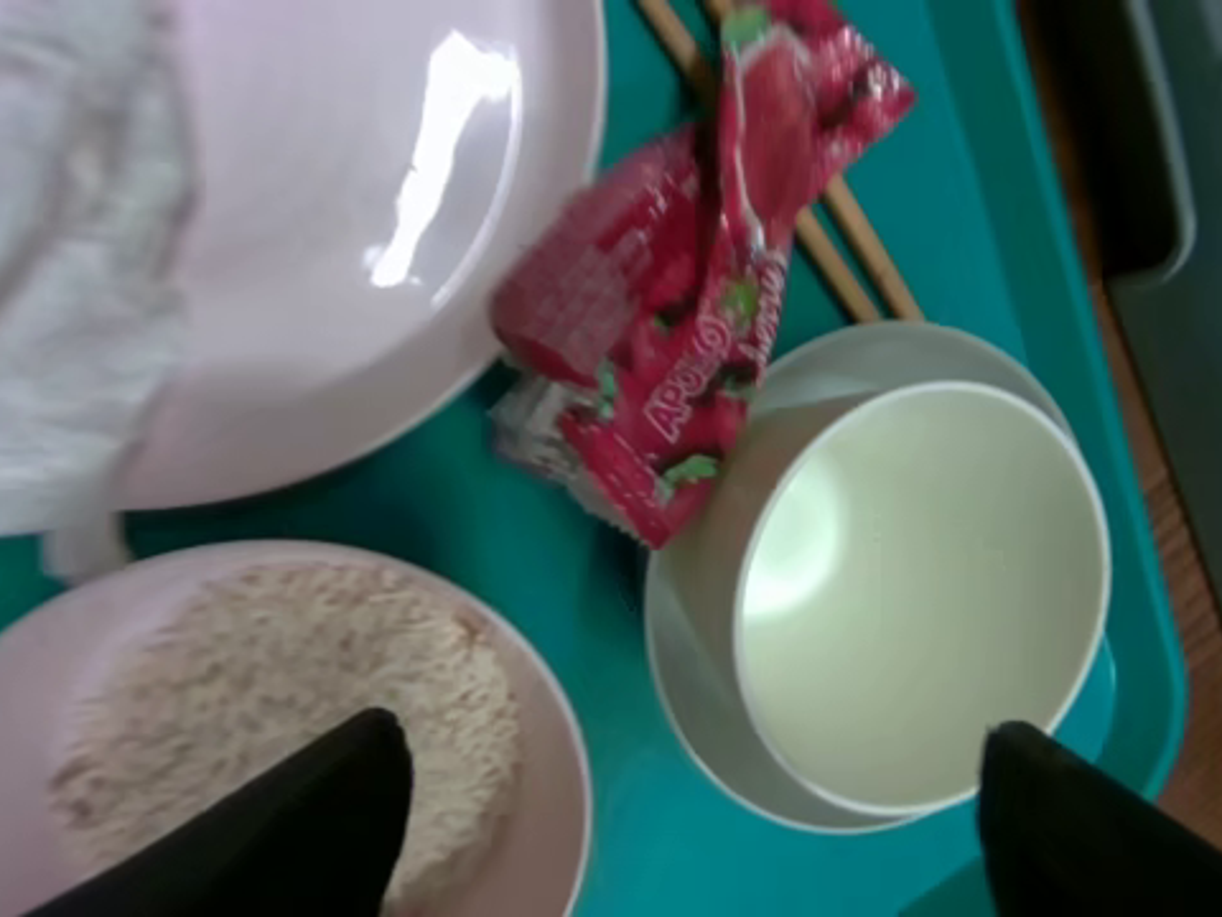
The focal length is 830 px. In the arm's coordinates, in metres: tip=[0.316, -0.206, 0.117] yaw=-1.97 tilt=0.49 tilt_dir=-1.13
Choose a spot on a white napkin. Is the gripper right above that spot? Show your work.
White napkin: at (36, 156)
Spot straight below the gripper: (530, 551)
Offset right in the image ≈ -0.089 m
Offset up in the image ≈ 0.081 m
Image right, in the arm's axes = (cos(yaw), sin(yaw)) = (cos(-1.97), sin(-1.97)) = (-0.389, -0.921)
Image up, in the arm's axes = (-sin(yaw), cos(yaw)) = (0.921, -0.389)
Move = offset right · image right + offset up · image up = -0.089 · (-0.389, -0.921) + 0.081 · (0.921, -0.389) = (0.109, 0.050) m
Goal = tip + move = (0.316, -0.206) + (0.109, 0.050) = (0.425, -0.156) m
Length of the move = √(0.109² + 0.050²) = 0.120 m
Lined up (within 0.02 m)? 0.120 ≥ 0.02, so no
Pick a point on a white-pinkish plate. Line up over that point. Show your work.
White-pinkish plate: at (398, 115)
Spot straight below the gripper: (530, 551)
Offset right in the image ≈ -0.029 m
Offset up in the image ≈ 0.100 m
Image right, in the arm's axes = (cos(yaw), sin(yaw)) = (cos(-1.97), sin(-1.97)) = (-0.389, -0.921)
Image up, in the arm's axes = (-sin(yaw), cos(yaw)) = (0.921, -0.389)
Move = offset right · image right + offset up · image up = -0.029 · (-0.389, -0.921) + 0.100 · (0.921, -0.389) = (0.103, -0.012) m
Goal = tip + move = (0.316, -0.206) + (0.103, -0.012) = (0.419, -0.218) m
Length of the move = √(0.103² + (-0.012)²) = 0.104 m
Lined up before moving (within 0.02 m)? 0.104 ≥ 0.02, so no
